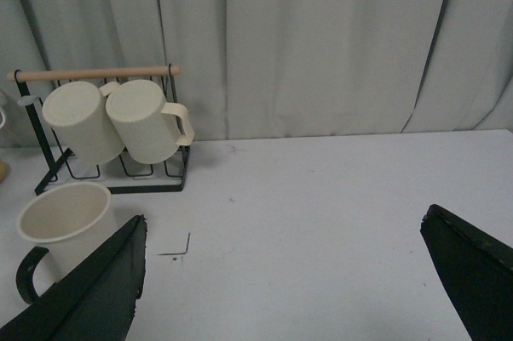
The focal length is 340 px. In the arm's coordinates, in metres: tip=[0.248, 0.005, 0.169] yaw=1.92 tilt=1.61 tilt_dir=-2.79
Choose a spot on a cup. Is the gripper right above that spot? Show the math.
Cup: at (65, 226)
Spot straight below the gripper: below the image
Offset right in the image ~ -0.228 m
Offset up in the image ~ 0.229 m
Image right, in the arm's axes = (cos(yaw), sin(yaw)) = (cos(1.92), sin(1.92)) = (-0.342, 0.940)
Image up, in the arm's axes = (-sin(yaw), cos(yaw)) = (-0.940, -0.342)
Move = offset right * image right + offset up * image up = -0.228 * (-0.342, 0.940) + 0.229 * (-0.940, -0.342) = (-0.137, -0.293) m
Goal = tip + move = (0.248, 0.005) + (-0.137, -0.293) = (0.111, -0.288) m
Length of the move = sqrt((-0.137)**2 + (-0.293)**2) = 0.323 m
Lined up (within 0.02 m)? 0.323 >= 0.02, so no
